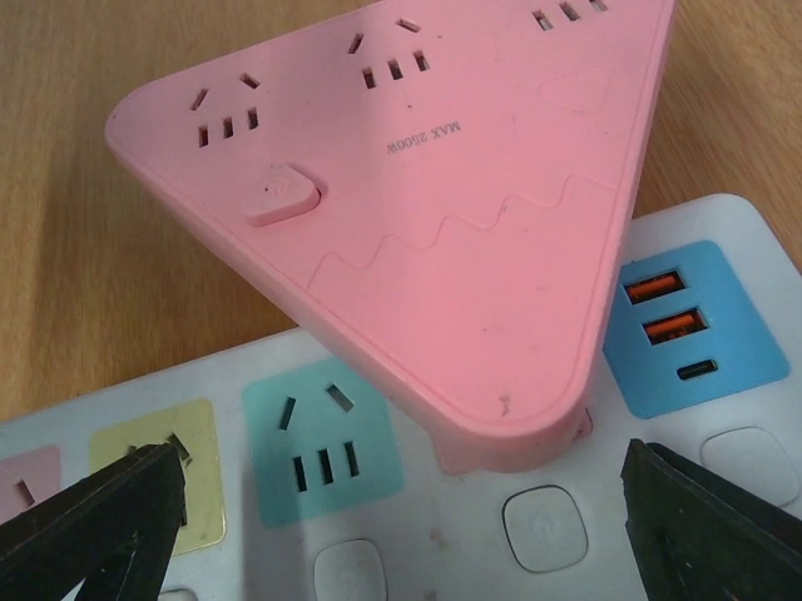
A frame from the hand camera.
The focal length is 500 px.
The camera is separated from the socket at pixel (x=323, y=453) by 112 mm.
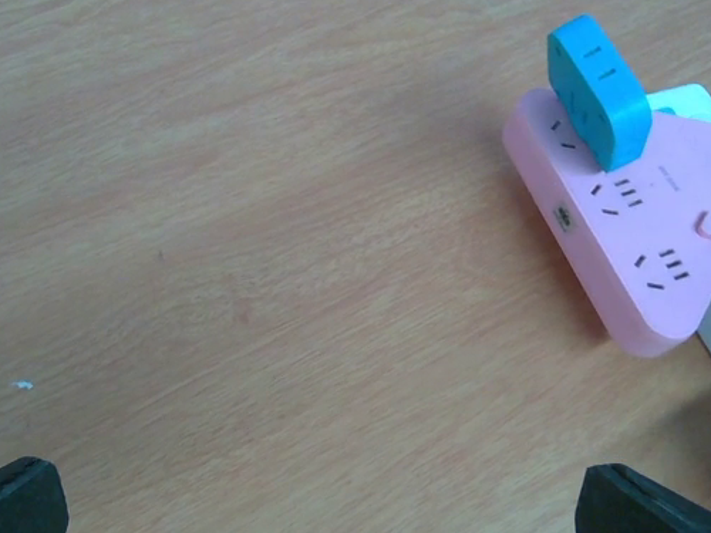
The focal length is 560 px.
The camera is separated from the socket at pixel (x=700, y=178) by 275 mm.
